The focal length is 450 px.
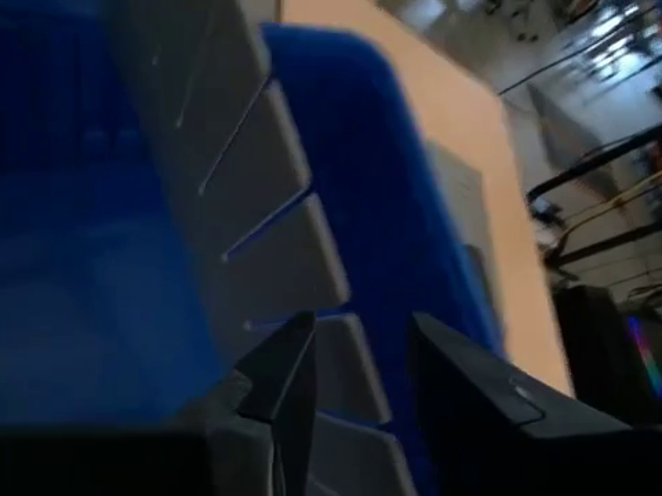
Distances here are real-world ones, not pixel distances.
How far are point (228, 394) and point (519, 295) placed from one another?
940mm

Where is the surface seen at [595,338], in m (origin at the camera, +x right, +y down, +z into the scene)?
(0.983, 0.337, 1.684)

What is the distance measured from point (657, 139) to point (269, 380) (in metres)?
2.715

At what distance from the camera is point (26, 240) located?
1.353 feet

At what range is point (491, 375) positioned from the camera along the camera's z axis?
72 mm

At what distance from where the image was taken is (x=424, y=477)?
0.443 metres

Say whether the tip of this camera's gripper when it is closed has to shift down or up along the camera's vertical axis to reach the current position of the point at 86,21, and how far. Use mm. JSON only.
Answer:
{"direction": "up", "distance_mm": 180}

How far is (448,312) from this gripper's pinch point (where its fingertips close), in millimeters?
320

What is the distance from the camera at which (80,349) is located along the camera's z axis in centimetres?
40.0

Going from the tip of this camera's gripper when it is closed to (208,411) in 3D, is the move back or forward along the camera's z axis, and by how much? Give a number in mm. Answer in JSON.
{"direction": "back", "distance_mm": 46}

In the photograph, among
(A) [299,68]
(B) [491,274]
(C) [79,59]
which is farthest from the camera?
(B) [491,274]

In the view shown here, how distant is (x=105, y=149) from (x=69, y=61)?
12.1 centimetres

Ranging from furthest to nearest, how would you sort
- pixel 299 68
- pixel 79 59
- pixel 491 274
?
1. pixel 491 274
2. pixel 299 68
3. pixel 79 59

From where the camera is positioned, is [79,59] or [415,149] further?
[415,149]

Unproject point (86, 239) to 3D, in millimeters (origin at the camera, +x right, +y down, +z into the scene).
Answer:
(-244, -9, 438)

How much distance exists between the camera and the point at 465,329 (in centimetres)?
39.7

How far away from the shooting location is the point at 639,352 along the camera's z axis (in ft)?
6.075

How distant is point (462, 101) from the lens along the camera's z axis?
109.4 centimetres

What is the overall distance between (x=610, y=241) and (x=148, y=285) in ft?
8.332

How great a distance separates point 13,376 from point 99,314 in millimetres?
84

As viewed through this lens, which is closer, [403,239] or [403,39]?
[403,239]

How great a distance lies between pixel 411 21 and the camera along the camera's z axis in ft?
9.469

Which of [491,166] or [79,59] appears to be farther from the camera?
[491,166]

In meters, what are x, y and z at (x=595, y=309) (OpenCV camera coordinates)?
(1.009, 0.235, 1.729)

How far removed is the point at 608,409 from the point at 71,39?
190.2 cm

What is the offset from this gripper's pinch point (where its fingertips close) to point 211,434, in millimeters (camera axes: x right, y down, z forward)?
(-18, -4, -72)

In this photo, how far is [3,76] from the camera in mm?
321
